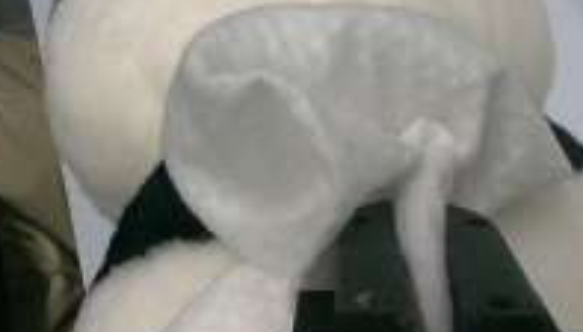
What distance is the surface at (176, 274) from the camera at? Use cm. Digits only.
13

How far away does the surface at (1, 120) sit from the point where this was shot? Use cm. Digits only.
38

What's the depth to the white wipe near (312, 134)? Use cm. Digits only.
11

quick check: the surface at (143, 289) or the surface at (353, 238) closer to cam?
surface at (353, 238)

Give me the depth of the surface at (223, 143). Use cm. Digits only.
11

